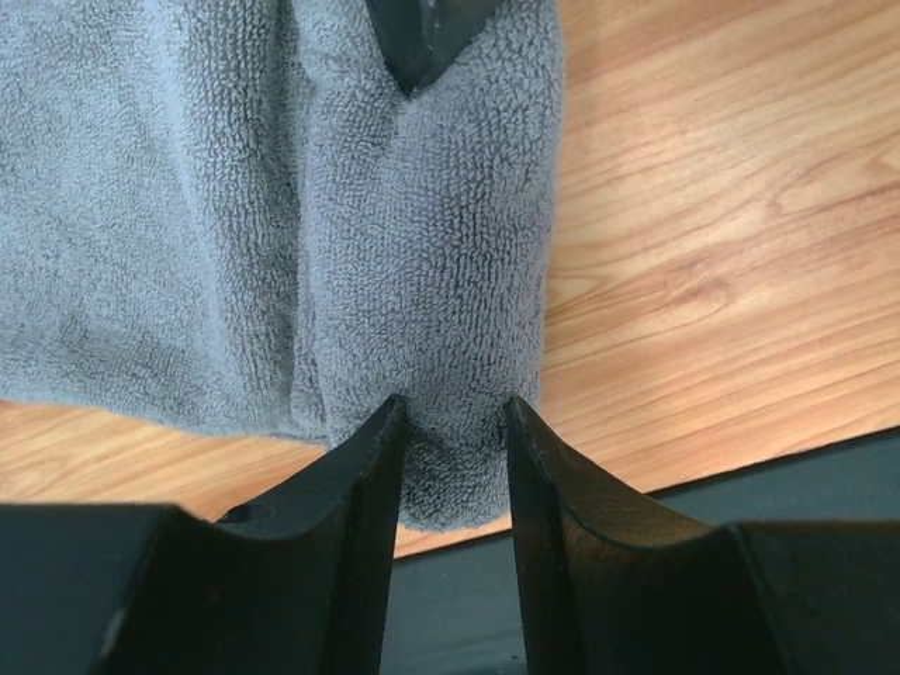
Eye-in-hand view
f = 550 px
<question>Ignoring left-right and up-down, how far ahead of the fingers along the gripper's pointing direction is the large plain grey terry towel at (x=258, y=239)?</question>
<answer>36 mm</answer>
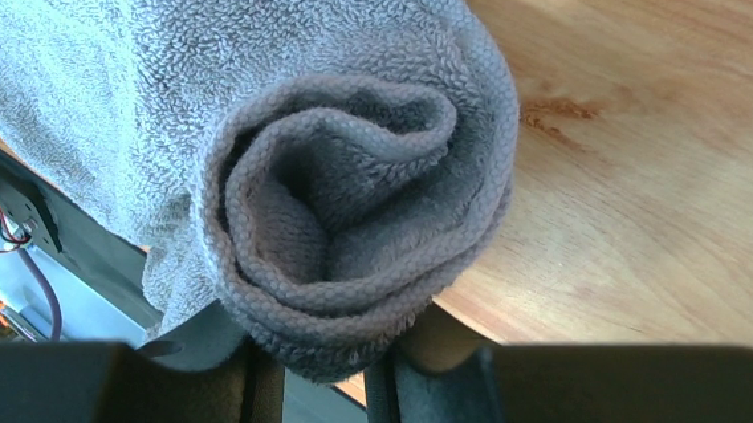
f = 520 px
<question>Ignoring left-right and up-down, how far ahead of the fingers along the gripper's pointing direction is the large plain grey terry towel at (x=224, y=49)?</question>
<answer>21 mm</answer>
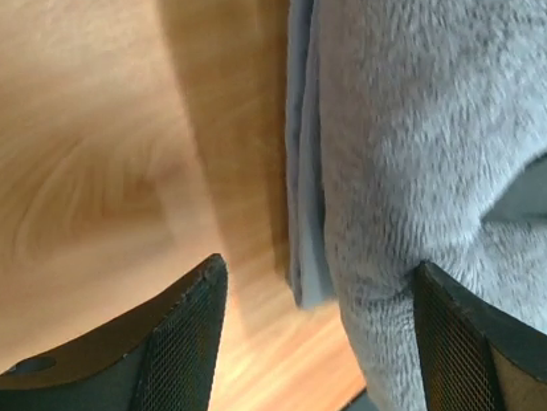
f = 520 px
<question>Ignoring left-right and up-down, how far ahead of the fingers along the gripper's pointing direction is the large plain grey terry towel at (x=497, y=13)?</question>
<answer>21 mm</answer>
